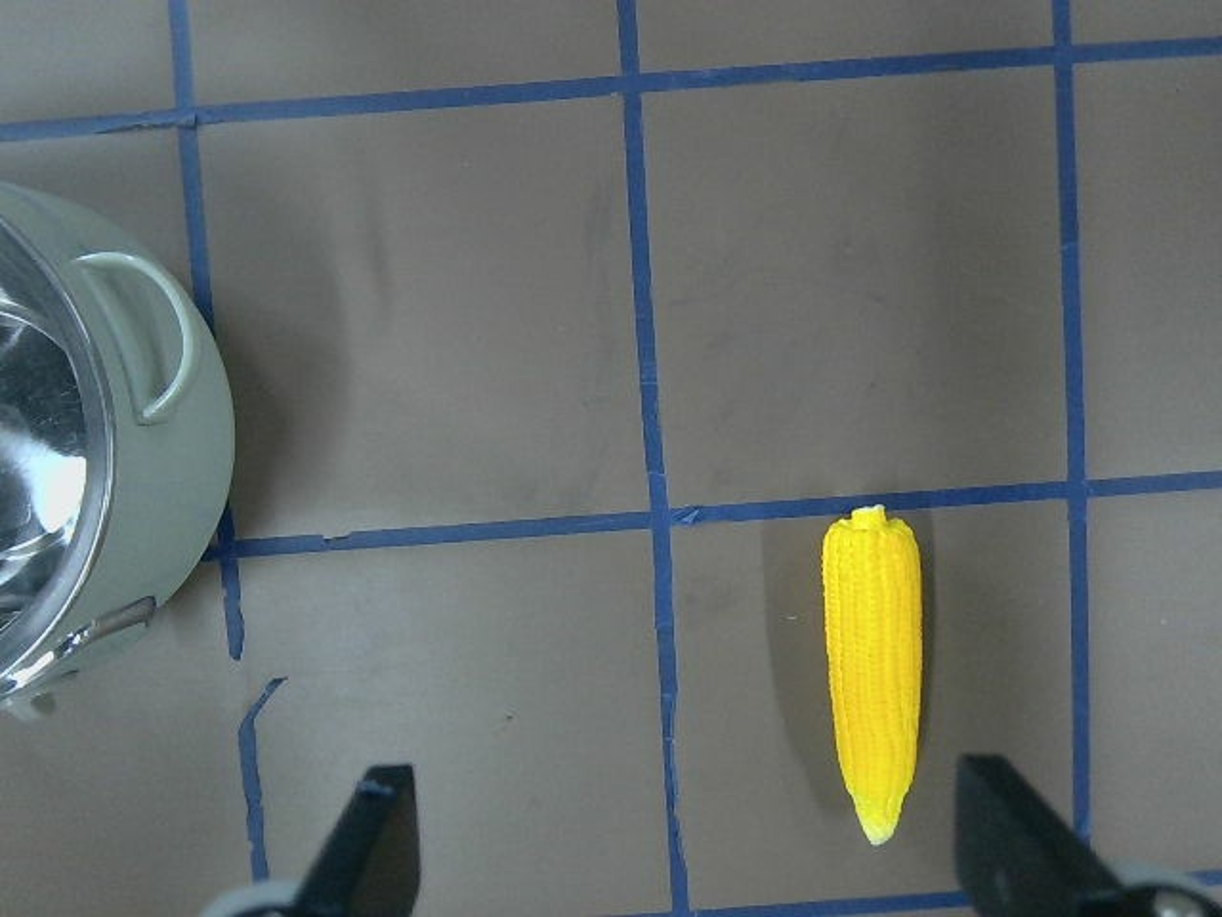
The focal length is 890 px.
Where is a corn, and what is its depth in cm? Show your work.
Location: (871, 562)
Opposite edges: (869, 507), (882, 843)
Span in pixels = √((882 − 869)² + (843 − 507)²) = 336 px
True span ≈ 18.7 cm
Depth = focal length × true span / span in pixels = 890 × 18.7 / 336 = 49.5 cm
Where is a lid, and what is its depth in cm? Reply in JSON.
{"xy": [52, 421], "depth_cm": 45.3}
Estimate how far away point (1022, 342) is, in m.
0.49
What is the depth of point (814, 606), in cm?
50.3
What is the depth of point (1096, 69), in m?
0.48
